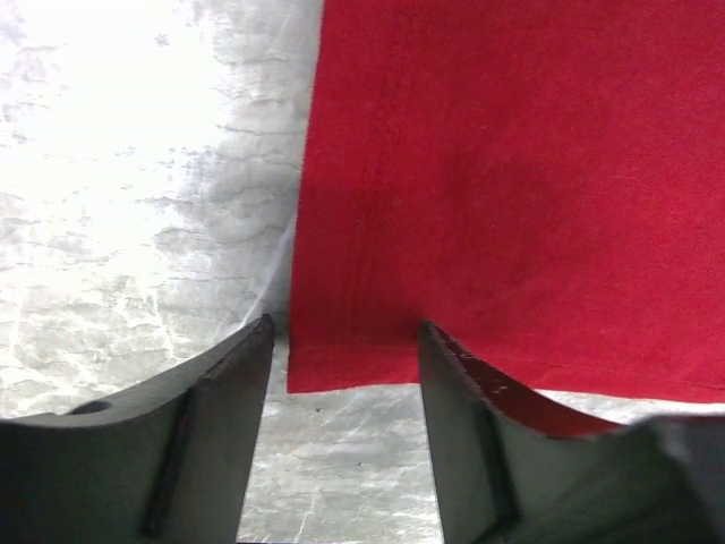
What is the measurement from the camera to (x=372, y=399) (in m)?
0.177

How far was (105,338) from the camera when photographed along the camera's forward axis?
0.150 metres

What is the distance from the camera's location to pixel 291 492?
0.702 feet

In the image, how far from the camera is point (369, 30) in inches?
4.00

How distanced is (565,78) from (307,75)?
6.5cm

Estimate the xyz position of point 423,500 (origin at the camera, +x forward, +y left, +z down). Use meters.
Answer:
(0.227, -0.032, 0.116)

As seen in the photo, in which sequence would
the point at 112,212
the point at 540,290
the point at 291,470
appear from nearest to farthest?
the point at 112,212 < the point at 540,290 < the point at 291,470

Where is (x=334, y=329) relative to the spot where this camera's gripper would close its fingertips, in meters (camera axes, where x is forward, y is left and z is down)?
(0.001, 0.003, 0.001)

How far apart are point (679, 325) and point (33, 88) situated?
213mm

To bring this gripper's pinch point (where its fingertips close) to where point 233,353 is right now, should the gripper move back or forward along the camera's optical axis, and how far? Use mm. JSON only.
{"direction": "back", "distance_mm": 40}

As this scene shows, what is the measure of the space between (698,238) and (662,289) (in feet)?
0.067

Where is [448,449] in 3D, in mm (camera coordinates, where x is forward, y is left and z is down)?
(96, -19, 38)

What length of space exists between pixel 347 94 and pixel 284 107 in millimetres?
16

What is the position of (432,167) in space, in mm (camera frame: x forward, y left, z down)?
(122, -20, -30)

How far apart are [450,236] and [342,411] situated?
89mm

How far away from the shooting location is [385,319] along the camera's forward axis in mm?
150

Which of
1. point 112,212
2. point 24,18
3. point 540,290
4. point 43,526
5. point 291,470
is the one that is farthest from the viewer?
point 291,470

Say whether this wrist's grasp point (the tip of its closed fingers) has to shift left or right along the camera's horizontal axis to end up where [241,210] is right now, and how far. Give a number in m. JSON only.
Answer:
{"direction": "left", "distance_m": 0.028}

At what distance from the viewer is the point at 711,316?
0.161 meters

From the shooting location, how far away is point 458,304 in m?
0.149

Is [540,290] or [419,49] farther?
[540,290]

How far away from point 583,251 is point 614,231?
10 mm

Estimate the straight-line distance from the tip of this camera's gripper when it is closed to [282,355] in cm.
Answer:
2.7

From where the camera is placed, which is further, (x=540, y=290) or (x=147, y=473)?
(x=540, y=290)

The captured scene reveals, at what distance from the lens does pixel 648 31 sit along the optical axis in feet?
0.346

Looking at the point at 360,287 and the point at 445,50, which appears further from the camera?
the point at 360,287

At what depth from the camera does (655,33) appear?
106 mm
